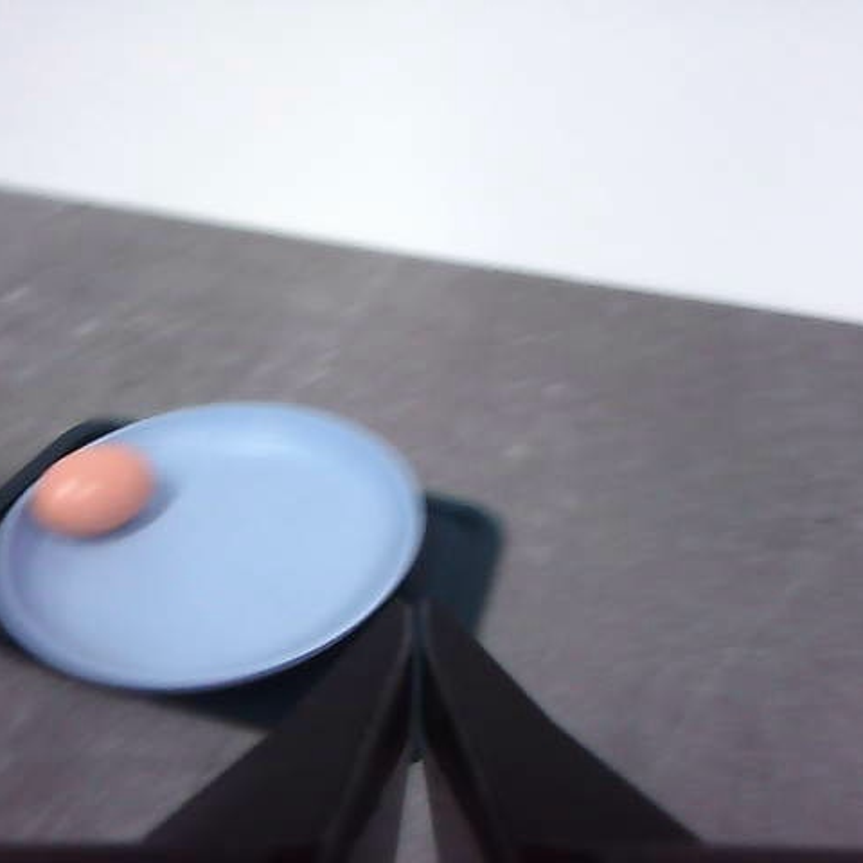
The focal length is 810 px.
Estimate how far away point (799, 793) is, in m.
0.340
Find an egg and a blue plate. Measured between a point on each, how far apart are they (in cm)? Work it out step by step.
Egg: at (99, 486), depth ~ 39.8 cm
Blue plate: at (279, 529), depth ~ 43.4 cm
Offset in the image plane ~ 8.6 cm
Depth offset = 43.4 - 39.8 = 3.6 cm
Distance = sqrt(offset in the image plane**2 + depth offset**2) = sqrt(8.6**2 + 3.6**2) = 9.3 cm
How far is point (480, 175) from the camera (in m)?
0.720
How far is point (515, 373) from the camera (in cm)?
60.7
